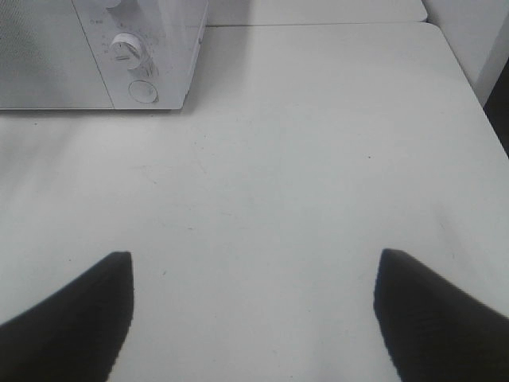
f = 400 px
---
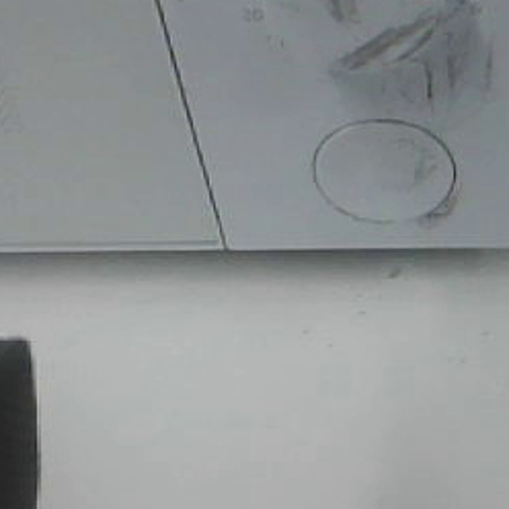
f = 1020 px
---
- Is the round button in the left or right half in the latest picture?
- Right
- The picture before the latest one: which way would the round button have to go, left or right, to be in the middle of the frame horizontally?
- Right
